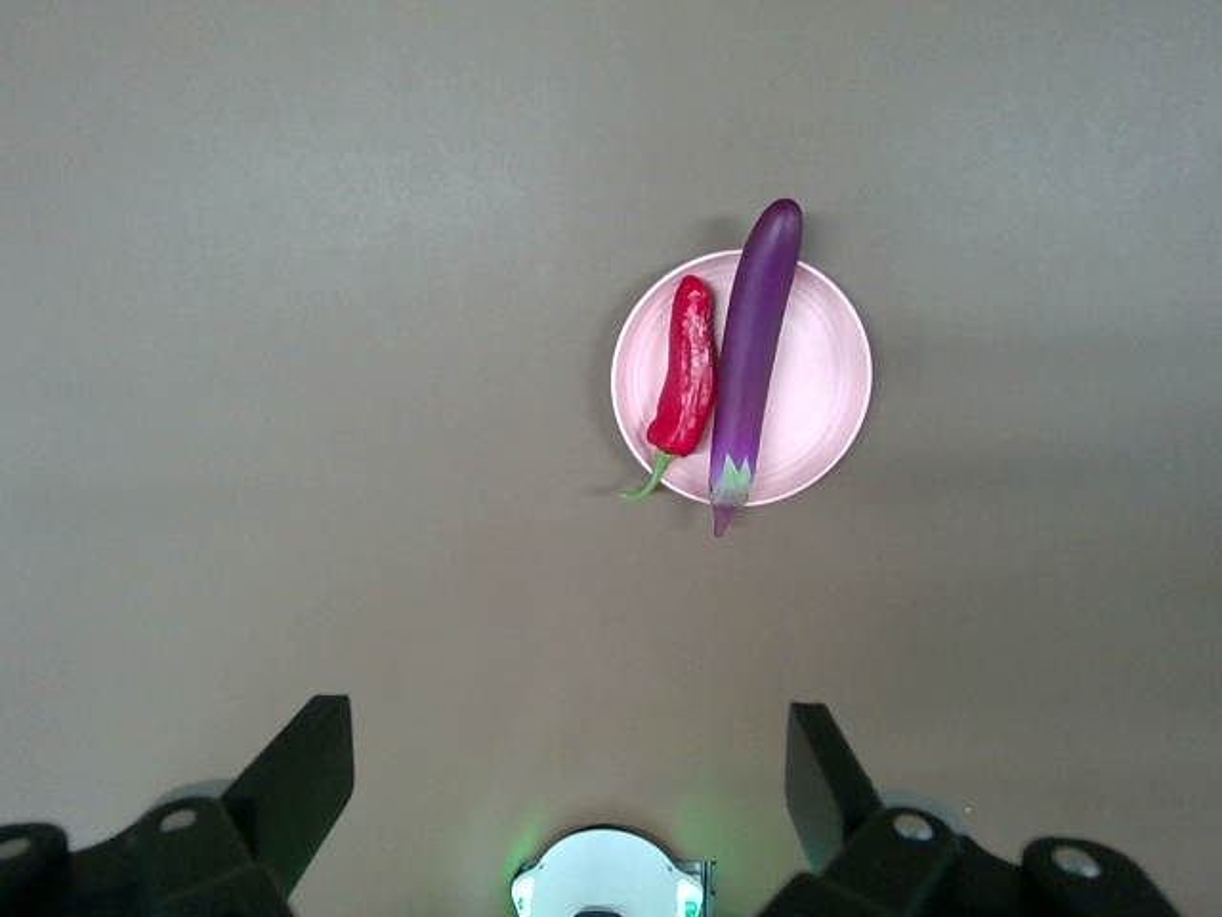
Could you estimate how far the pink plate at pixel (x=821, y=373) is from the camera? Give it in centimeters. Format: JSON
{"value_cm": 58.2}
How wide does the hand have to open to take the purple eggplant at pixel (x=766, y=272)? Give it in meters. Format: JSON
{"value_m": 0.036}
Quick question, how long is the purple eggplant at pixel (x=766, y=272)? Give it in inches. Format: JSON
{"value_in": 9.8}
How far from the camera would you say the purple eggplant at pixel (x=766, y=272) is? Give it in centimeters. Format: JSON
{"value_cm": 50.6}
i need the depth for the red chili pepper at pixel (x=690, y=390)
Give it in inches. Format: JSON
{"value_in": 21.8}
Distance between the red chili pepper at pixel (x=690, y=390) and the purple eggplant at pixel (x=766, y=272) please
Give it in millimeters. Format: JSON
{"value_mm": 102}
